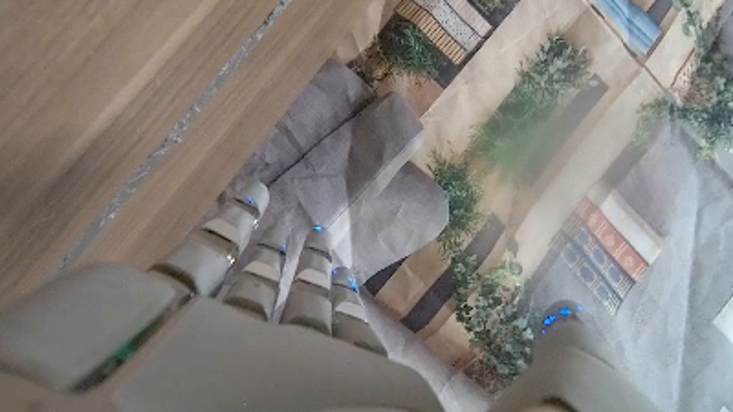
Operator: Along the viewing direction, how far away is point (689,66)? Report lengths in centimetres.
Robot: Its depth is about 72.5 cm.
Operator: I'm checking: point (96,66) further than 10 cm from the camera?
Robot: yes
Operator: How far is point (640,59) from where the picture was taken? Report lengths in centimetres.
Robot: It's about 69.0 cm away.
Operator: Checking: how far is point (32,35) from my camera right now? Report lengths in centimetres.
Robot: It's roughly 12.3 cm from the lens.
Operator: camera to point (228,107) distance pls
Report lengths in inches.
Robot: Close to 13.0 in.
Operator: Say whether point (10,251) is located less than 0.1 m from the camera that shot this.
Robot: no
